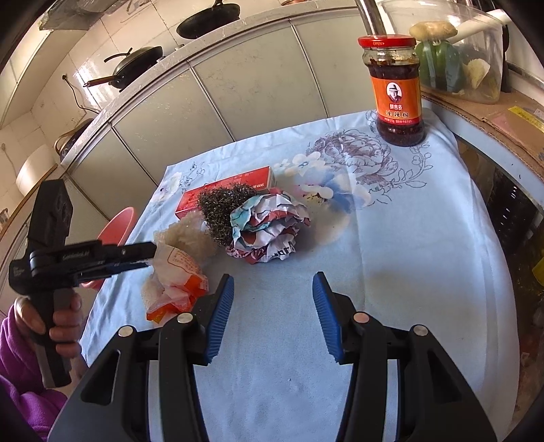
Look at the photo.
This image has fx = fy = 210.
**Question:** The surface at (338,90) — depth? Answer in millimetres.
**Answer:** It's 699 millimetres away.

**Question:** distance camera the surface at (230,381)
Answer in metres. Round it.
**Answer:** 0.12 metres or so.

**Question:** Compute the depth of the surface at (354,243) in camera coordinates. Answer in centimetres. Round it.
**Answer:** The surface at (354,243) sits about 16 centimetres away.

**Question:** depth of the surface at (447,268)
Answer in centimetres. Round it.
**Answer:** It's 11 centimetres away.

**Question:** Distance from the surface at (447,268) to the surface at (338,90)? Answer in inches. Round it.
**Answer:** 33 inches or so.

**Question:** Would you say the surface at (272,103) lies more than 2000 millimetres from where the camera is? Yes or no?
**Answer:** no

